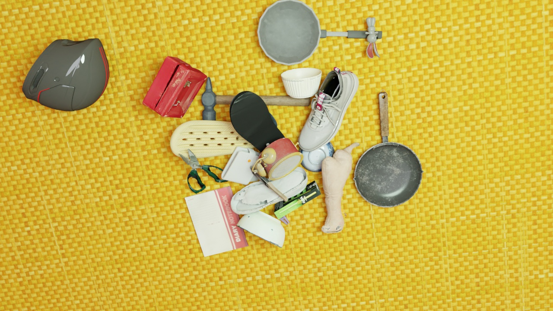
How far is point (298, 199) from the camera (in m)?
1.195
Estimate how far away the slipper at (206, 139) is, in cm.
117.9
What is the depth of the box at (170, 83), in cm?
112.5
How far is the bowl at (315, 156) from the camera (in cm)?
119.6
